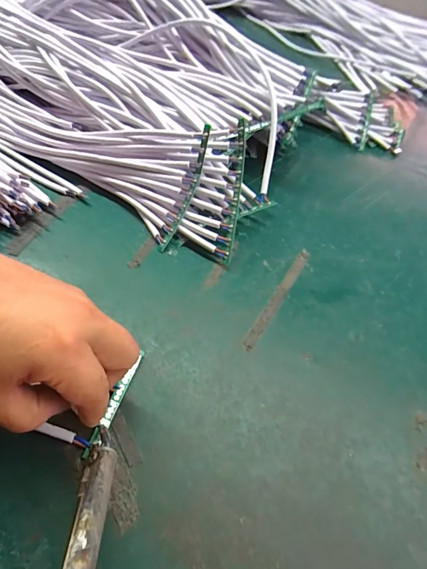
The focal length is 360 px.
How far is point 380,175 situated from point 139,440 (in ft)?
1.437

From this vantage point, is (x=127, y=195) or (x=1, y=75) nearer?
(x=127, y=195)

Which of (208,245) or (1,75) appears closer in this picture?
(208,245)

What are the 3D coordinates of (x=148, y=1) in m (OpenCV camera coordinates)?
(-0.085, -0.363, 0.468)

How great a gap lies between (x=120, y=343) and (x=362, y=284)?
24.4 cm

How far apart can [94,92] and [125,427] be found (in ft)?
1.175

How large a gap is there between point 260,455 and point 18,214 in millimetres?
299

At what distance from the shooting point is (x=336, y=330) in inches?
12.13

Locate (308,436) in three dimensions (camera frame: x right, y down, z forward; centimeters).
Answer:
(6.5, 10.4, 24.8)

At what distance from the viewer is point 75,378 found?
0.171 m

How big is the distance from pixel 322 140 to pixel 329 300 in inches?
12.00

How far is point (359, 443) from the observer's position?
250 mm

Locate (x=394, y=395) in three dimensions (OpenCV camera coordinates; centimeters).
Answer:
(13.5, 8.4, 27.6)

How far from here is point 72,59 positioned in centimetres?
41.0

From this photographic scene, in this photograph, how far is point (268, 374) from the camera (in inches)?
10.71

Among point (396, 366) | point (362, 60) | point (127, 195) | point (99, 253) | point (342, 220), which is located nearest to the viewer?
point (396, 366)

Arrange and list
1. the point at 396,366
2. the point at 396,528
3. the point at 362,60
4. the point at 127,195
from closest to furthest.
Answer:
1. the point at 396,528
2. the point at 396,366
3. the point at 127,195
4. the point at 362,60

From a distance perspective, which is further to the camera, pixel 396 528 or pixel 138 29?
pixel 138 29

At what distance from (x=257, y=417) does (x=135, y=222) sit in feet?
0.717

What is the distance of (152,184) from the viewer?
35.7 centimetres

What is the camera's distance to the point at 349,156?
508mm

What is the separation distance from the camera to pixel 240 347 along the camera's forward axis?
284mm

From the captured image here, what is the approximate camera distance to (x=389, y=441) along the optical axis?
25.3cm
